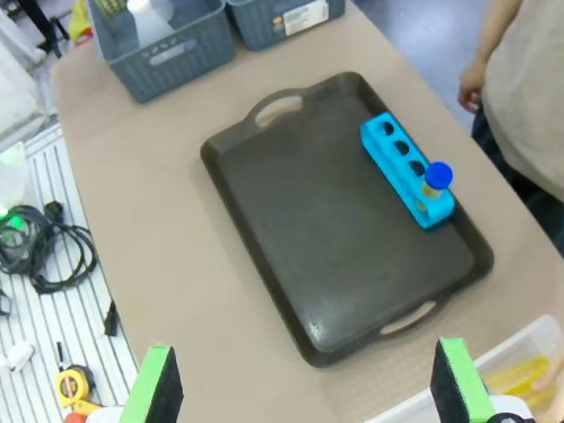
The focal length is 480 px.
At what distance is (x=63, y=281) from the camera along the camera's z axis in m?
0.846

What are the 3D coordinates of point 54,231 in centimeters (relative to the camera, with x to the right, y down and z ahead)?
(-46.0, 4.0, 89.3)

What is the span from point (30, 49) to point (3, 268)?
1732 millimetres

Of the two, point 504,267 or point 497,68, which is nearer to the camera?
point 504,267

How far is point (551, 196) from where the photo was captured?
28.18 inches

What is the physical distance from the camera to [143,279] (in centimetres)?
68.6

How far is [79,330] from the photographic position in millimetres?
813

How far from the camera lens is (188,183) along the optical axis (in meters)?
0.742

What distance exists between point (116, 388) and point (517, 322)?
2.142 feet

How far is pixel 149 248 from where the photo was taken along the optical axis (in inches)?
27.79

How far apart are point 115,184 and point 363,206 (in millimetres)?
407

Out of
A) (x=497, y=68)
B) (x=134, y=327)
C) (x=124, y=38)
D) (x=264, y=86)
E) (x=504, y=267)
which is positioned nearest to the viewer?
(x=504, y=267)

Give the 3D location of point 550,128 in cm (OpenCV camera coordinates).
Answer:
(38.9, -12.3, 61.4)

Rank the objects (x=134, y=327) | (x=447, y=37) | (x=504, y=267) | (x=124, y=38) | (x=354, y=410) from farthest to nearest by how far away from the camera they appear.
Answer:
(x=447, y=37) → (x=124, y=38) → (x=134, y=327) → (x=504, y=267) → (x=354, y=410)

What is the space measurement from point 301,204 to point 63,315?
20.00 inches

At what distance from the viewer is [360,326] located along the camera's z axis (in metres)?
0.606

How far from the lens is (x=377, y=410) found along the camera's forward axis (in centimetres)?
55.9

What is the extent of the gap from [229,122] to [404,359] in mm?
459

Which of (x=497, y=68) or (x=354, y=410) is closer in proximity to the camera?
(x=354, y=410)

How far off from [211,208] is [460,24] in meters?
1.777

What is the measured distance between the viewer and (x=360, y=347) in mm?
574

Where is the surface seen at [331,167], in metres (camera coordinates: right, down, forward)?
(0.074, -0.066, 0.707)

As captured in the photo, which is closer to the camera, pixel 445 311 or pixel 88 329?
pixel 445 311
